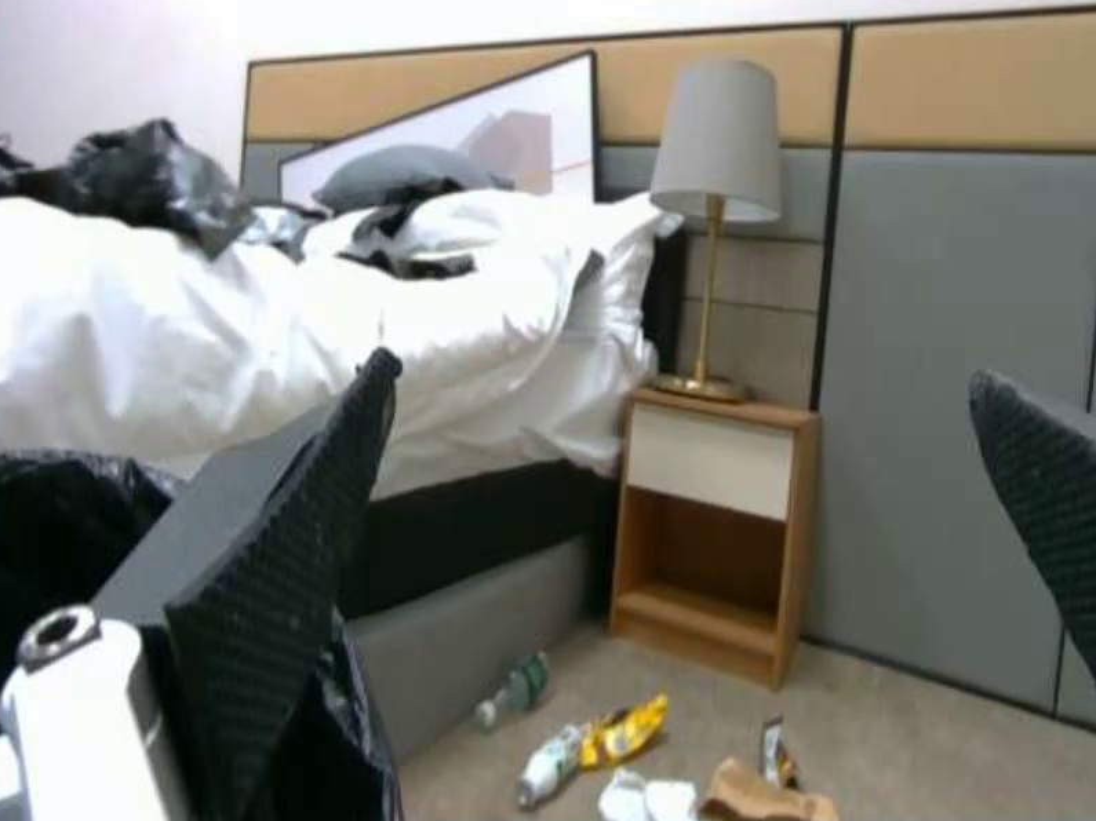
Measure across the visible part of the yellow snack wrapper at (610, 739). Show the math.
Actual size: about 14.3 cm
Edges: (580, 751), (664, 719)
Size in pixels = sqrt((664 - 580)^2 + (751 - 719)^2) = 90 px
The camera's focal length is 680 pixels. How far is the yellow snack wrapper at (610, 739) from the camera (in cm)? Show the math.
Depth = focal length * actual size / size in pixels = 680 * 14.3 / 90 = 108.0 cm
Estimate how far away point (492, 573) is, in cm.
114.2
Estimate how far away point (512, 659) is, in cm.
120.6
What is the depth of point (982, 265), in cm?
142.0
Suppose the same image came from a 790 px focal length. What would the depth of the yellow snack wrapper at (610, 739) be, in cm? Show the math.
Depth = focal length * actual size / size in pixels = 790 * 14.3 / 90 = 125.5 cm
